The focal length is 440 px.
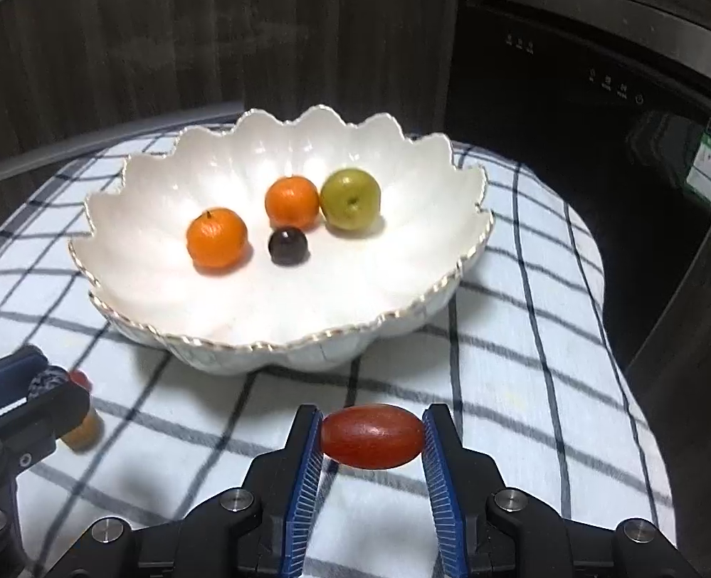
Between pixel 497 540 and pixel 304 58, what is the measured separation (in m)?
0.815

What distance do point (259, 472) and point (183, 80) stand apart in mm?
772

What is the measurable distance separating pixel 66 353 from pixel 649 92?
0.608 m

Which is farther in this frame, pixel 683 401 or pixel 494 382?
pixel 683 401

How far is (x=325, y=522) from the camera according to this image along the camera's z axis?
7.18 inches

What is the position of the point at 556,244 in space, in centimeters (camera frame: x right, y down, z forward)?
(16.8, -3.8, 33.9)

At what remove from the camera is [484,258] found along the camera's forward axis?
0.327 m

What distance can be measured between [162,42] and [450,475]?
2.580ft

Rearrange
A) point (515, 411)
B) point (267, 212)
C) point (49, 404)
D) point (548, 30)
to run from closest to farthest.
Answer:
point (49, 404)
point (515, 411)
point (267, 212)
point (548, 30)

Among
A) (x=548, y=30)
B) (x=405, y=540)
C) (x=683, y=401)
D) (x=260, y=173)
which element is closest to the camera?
(x=405, y=540)

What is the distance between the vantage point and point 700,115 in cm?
32.3

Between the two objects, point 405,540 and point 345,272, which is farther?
point 345,272

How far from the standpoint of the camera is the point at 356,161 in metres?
0.377

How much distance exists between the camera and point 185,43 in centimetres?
62.9

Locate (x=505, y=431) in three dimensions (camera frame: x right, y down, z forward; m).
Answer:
(0.080, 0.076, 0.215)

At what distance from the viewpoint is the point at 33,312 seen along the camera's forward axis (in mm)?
275

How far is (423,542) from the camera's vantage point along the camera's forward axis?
6.83 inches

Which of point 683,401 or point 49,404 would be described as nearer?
point 49,404

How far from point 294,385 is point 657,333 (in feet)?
1.518

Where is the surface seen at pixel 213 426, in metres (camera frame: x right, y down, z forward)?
(-0.077, 0.074, 0.221)

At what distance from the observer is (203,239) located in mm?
288

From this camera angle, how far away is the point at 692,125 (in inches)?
13.32

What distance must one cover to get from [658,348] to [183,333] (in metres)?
0.529
